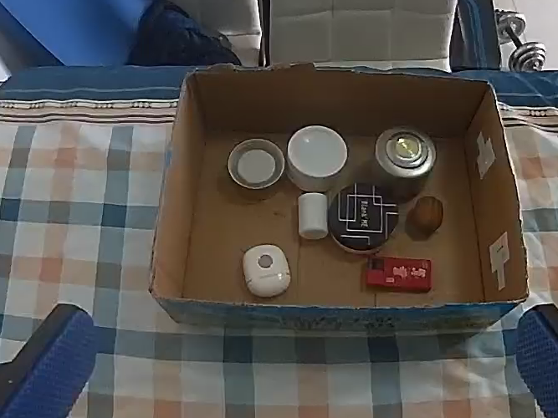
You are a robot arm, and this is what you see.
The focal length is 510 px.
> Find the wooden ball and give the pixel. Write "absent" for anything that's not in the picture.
column 426, row 215
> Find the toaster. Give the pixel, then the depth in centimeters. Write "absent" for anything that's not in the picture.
absent
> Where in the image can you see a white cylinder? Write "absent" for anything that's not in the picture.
column 313, row 215
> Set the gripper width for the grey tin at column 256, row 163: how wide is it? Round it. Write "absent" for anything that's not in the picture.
6 centimetres
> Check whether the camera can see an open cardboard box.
yes
